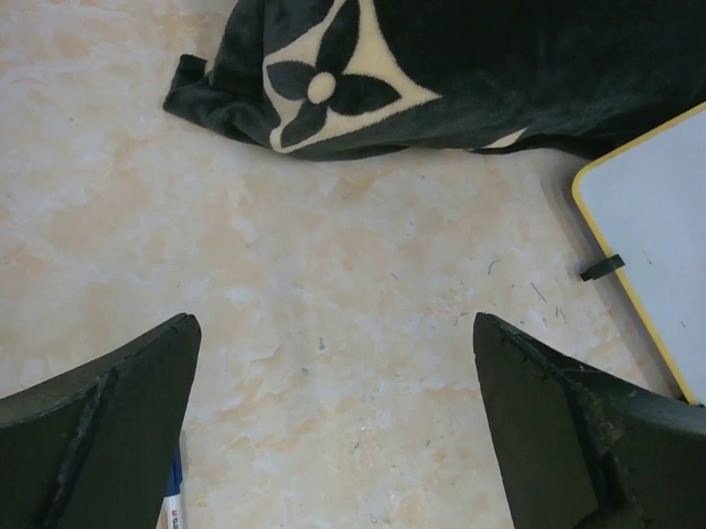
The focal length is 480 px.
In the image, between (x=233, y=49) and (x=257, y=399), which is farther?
(x=233, y=49)

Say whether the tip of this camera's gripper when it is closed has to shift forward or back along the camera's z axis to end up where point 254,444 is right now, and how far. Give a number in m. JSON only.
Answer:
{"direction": "forward", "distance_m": 0.187}

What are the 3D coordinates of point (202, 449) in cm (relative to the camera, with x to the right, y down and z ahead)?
(-10.4, 12.7, 32.3)

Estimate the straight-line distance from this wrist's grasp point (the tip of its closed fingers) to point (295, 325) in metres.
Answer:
0.231

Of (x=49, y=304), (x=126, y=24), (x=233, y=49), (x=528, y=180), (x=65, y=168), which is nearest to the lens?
(x=49, y=304)

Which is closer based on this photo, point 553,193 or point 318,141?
point 318,141

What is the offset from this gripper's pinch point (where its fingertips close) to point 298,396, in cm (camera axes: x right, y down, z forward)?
(-3.6, 8.0, 20.9)

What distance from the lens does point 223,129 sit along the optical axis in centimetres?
39.6

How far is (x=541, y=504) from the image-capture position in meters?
0.101

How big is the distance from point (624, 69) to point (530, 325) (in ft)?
0.750

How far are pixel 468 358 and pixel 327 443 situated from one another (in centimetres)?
14.5

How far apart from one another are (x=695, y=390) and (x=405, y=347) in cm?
28.2

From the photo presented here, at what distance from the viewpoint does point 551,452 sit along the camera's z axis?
0.316 feet

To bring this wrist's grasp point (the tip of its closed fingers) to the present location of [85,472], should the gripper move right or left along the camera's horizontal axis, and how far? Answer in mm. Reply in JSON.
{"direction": "left", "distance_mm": 42}

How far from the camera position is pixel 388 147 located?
1.455 ft

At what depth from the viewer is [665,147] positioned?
1.468 ft

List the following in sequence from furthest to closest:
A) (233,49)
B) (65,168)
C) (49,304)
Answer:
(233,49)
(65,168)
(49,304)

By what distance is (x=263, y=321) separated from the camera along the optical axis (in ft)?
1.202

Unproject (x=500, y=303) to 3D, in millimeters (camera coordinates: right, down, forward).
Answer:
(136, 36, 448)

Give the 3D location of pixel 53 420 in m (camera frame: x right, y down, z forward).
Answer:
(-0.048, 0.025, 0.074)

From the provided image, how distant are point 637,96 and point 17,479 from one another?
1.633 ft

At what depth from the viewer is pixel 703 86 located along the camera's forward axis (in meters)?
0.431

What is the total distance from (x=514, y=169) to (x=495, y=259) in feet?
0.370

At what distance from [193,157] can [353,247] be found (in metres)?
0.154

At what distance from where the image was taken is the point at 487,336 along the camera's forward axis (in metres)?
0.140

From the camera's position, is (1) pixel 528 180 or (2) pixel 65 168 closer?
(2) pixel 65 168

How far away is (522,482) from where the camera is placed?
4.36 inches
